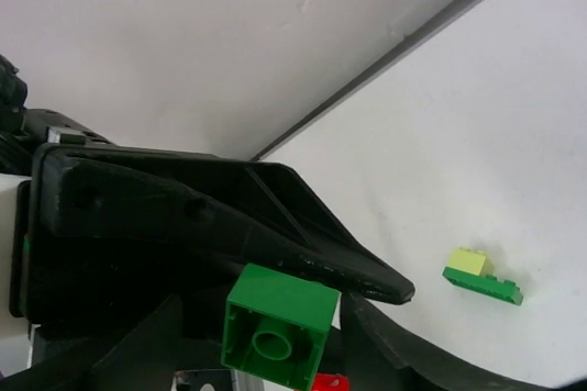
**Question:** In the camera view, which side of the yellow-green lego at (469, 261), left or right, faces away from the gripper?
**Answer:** Right

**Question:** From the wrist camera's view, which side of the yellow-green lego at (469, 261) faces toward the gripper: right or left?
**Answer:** Left

